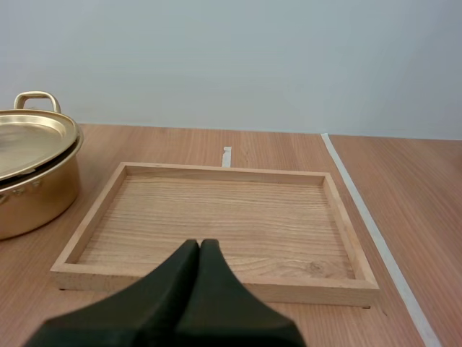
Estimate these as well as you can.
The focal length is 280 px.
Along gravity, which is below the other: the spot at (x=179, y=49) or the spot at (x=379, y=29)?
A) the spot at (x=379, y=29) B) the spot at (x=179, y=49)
B
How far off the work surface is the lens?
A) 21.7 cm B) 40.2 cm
A
